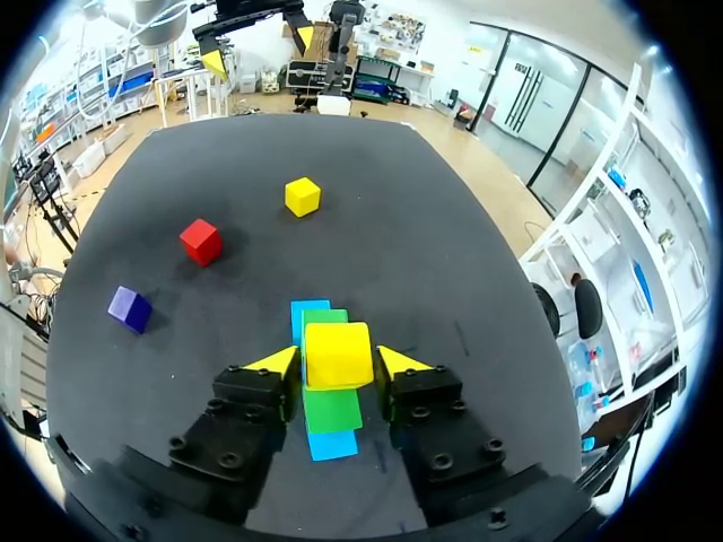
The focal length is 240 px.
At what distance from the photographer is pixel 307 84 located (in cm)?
269.2

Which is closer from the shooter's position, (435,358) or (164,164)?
(435,358)

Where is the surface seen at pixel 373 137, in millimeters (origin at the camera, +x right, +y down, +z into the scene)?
(55, -261, 445)

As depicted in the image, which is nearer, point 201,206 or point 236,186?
point 201,206

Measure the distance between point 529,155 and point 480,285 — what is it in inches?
141.18

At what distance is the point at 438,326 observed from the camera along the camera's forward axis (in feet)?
0.710

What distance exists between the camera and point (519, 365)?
19.9 cm

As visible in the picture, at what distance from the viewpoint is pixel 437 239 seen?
289mm

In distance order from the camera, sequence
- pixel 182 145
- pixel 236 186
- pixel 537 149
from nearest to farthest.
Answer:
pixel 236 186
pixel 182 145
pixel 537 149

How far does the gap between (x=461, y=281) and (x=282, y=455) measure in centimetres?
25.1

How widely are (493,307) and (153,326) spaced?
360 mm

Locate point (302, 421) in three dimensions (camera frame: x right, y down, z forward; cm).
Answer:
(-3.3, 11.9, 14.8)

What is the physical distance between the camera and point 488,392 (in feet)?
0.587

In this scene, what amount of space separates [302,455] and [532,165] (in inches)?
148.46

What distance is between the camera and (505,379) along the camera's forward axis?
18.8 cm

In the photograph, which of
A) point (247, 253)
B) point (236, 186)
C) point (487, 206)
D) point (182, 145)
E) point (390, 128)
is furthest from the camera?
point (487, 206)

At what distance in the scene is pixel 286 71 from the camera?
2733 mm

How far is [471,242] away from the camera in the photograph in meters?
0.300

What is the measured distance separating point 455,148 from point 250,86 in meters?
3.201

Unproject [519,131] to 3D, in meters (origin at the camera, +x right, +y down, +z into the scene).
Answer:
(2.542, -1.950, 2.438)

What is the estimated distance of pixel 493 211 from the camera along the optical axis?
182.1 cm

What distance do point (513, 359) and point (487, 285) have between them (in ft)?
0.325

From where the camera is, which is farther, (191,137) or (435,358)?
(191,137)
